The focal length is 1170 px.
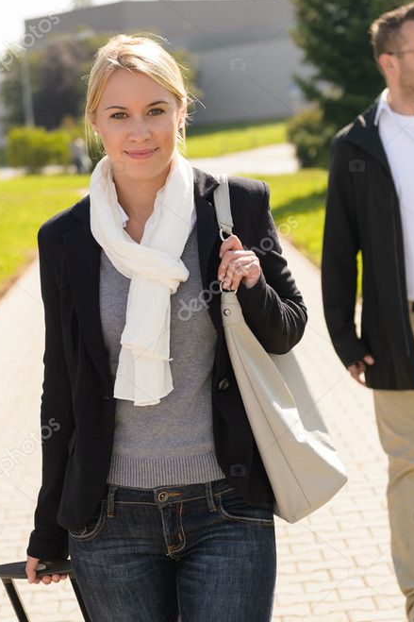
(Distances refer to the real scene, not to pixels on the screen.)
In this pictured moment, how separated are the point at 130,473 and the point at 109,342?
1.03ft

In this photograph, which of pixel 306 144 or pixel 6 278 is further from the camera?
pixel 306 144

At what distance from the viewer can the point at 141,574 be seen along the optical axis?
8.71 feet

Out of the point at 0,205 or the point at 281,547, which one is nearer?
the point at 281,547

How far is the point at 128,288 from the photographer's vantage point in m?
2.77

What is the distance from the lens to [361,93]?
2538cm

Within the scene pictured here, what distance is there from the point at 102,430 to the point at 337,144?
7.74 ft

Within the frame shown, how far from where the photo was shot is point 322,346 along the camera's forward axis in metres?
11.7

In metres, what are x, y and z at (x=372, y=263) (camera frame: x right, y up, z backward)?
(0.65, 0.18, -4.59)

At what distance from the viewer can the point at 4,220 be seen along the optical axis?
28.7m

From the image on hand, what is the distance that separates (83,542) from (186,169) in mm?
910

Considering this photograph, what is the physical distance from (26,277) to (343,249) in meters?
15.5

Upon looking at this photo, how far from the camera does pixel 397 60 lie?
464 centimetres

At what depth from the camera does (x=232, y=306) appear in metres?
2.62

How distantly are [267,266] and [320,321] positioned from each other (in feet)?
31.1

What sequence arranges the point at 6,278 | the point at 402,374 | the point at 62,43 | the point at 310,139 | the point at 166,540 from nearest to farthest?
the point at 166,540 → the point at 402,374 → the point at 6,278 → the point at 310,139 → the point at 62,43

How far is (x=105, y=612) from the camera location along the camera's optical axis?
2.68 m

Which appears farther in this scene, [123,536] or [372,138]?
[372,138]

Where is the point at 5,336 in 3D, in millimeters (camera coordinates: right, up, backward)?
(-2448, -309, -14185)

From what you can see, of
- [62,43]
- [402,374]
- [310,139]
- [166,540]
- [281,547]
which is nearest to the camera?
[166,540]

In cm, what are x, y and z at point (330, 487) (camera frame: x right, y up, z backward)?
(29, -41, -275)

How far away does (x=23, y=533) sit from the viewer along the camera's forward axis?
6868 millimetres

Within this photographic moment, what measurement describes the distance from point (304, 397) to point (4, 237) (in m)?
22.6
